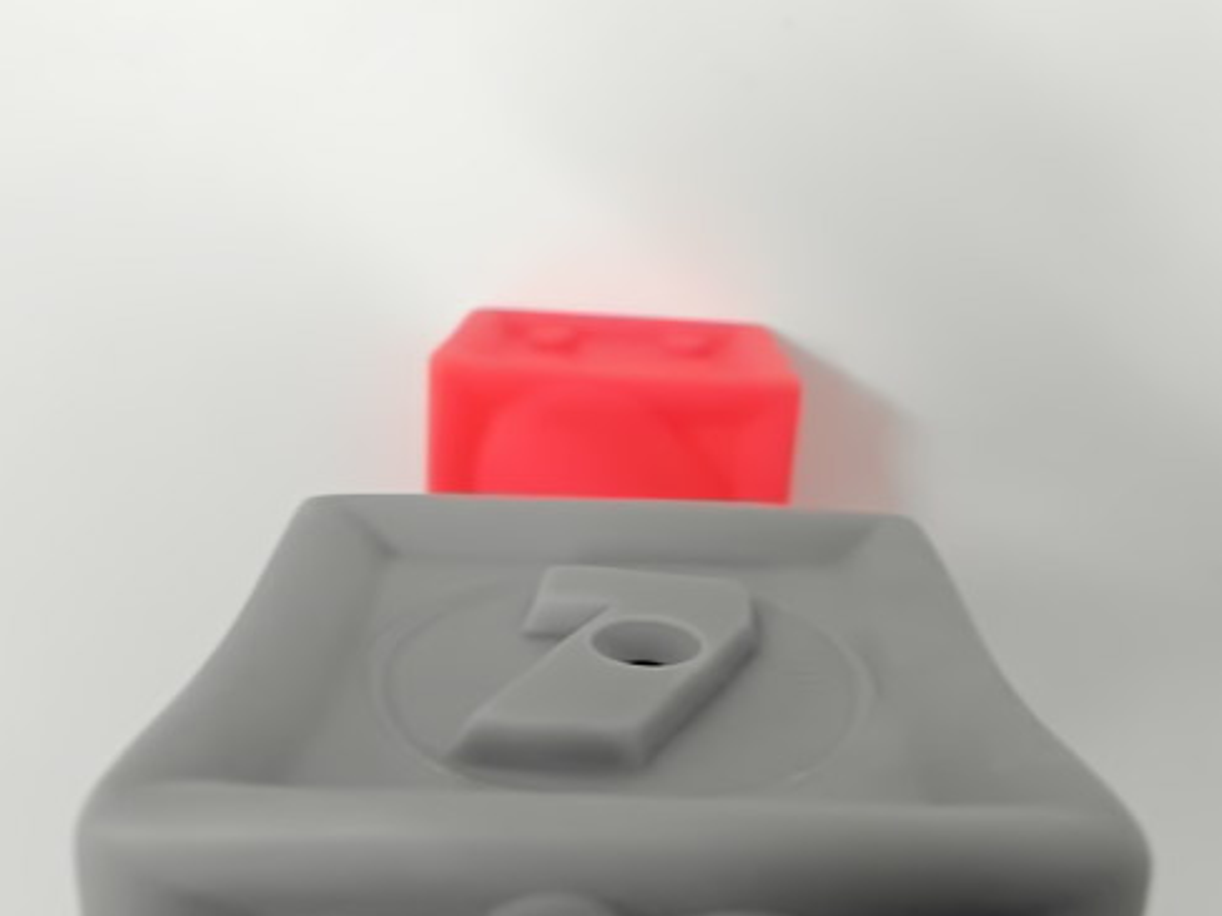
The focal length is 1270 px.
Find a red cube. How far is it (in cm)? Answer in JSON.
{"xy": [548, 405], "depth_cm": 18.3}
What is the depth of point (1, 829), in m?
0.26
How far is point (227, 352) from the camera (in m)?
0.23
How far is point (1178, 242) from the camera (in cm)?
22.5
